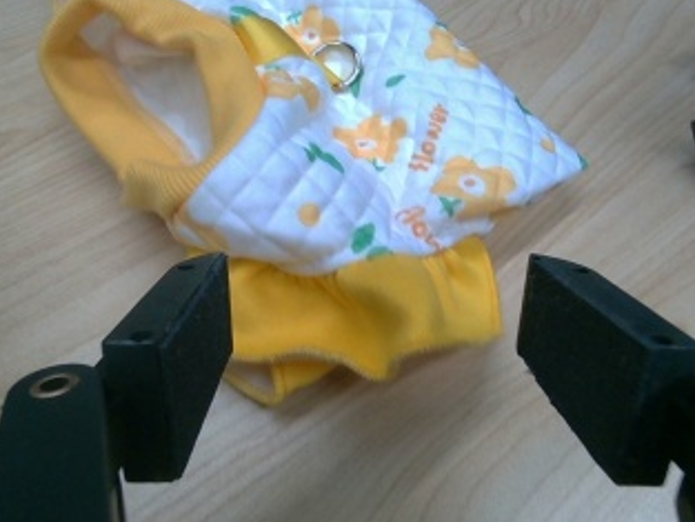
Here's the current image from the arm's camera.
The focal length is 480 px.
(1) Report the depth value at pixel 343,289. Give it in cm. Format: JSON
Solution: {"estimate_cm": 14}
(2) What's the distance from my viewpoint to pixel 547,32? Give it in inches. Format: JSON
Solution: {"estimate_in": 10}
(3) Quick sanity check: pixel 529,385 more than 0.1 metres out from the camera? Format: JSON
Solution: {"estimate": true}
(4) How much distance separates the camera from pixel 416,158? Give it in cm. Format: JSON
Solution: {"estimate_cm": 17}
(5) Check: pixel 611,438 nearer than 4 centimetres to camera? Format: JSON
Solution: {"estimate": false}
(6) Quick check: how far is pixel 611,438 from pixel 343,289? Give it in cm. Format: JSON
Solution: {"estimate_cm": 8}
